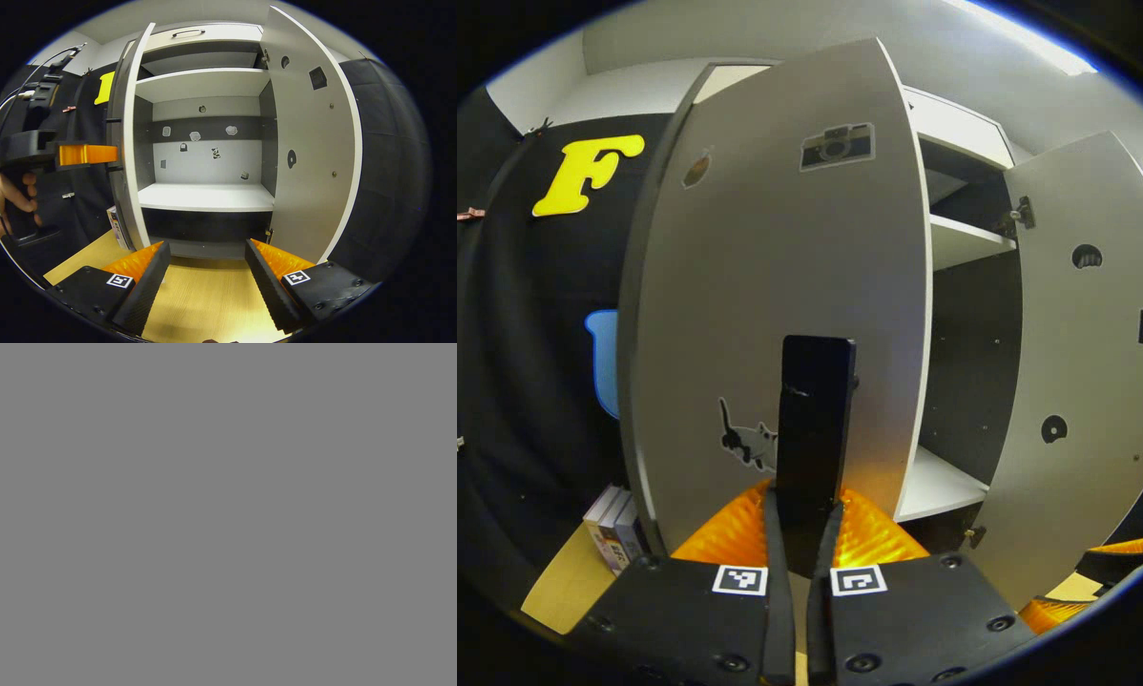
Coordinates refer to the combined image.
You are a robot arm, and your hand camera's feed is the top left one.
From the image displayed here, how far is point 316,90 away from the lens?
17.1cm

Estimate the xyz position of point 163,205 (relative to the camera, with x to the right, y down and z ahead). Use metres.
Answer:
(-0.187, 0.114, 0.409)

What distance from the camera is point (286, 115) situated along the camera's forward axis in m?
0.308

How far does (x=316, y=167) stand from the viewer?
0.214 metres

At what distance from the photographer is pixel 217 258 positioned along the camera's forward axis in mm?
422

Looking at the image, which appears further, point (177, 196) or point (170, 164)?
point (170, 164)

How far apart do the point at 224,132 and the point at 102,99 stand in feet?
2.532

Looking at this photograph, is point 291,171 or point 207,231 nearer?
point 291,171

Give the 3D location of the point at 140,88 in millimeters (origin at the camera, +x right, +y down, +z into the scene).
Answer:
(-312, -357, 419)

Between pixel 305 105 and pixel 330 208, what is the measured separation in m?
0.189

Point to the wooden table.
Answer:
(204, 305)

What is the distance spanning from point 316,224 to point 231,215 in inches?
20.43

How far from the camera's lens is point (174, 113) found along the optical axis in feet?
2.048

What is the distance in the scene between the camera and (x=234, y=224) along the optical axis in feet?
2.086

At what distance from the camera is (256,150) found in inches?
26.04

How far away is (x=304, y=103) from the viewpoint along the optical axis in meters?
0.222

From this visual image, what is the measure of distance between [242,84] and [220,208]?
1.636ft

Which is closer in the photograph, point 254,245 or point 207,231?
point 254,245
